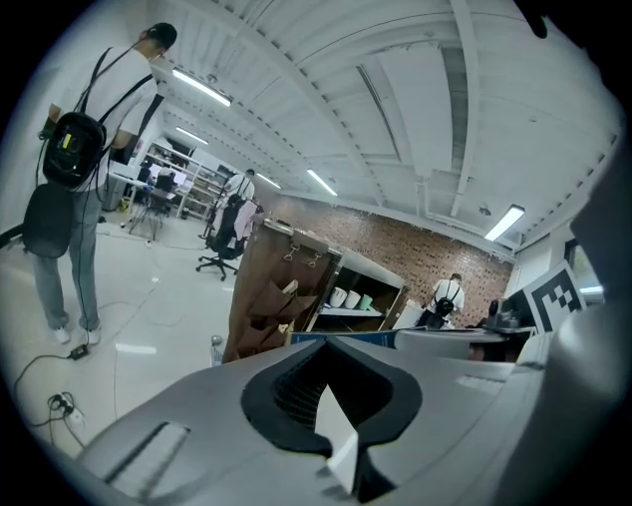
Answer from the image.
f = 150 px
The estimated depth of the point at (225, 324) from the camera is 110.4 centimetres.
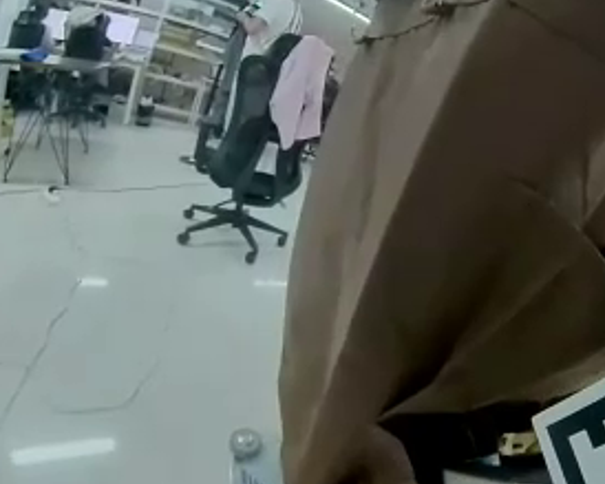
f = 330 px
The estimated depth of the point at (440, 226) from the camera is 15.6 centimetres.
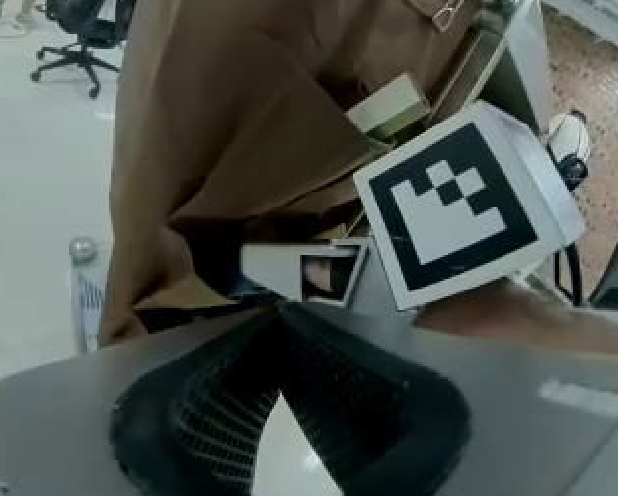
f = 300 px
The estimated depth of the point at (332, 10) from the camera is 15.2 centimetres.
